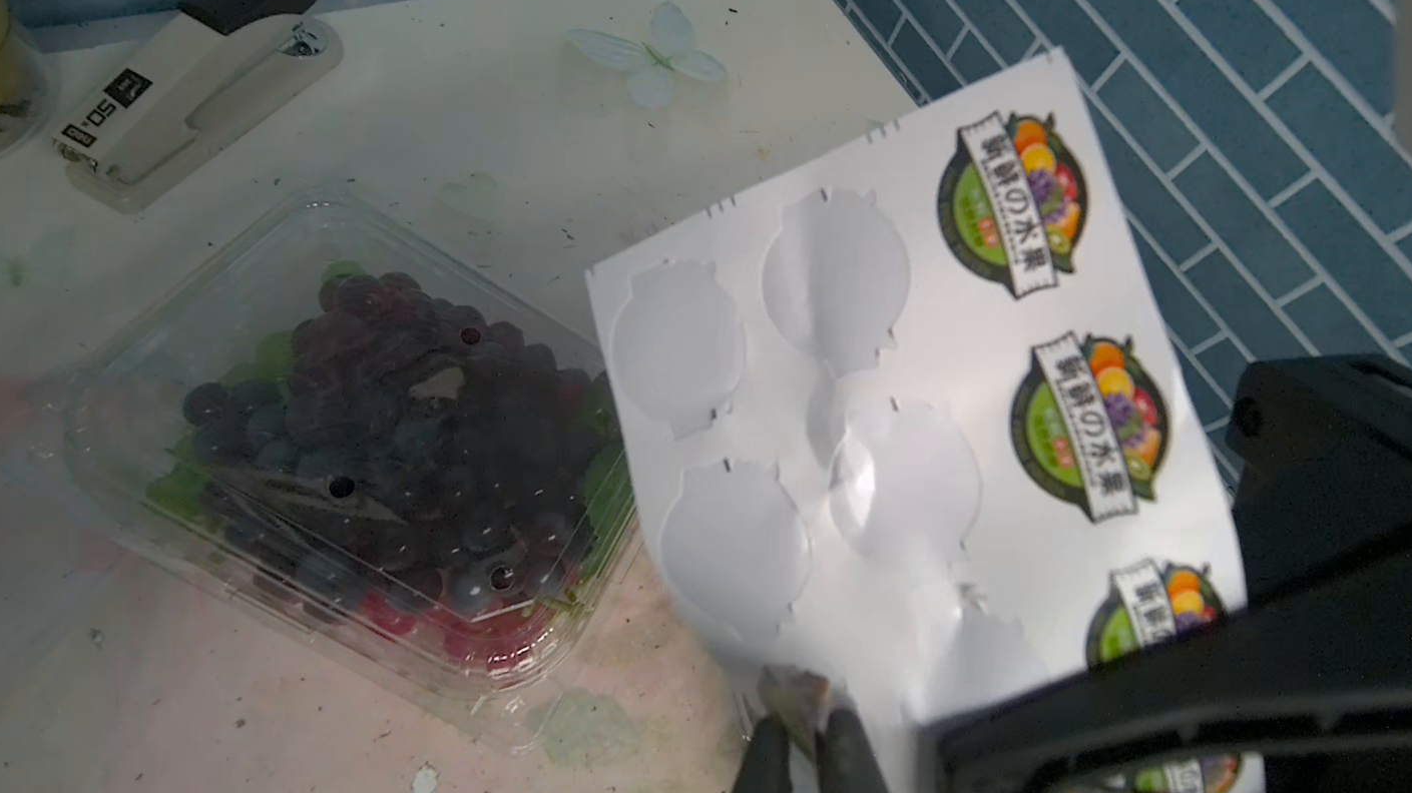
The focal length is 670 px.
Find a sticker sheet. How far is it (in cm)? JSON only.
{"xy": [931, 499], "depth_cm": 9.2}
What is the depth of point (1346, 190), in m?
0.463
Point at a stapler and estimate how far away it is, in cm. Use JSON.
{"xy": [243, 48], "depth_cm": 34.9}
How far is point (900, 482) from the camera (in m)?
0.093
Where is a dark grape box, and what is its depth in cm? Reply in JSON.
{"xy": [343, 432], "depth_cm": 25.3}
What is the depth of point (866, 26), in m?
0.697
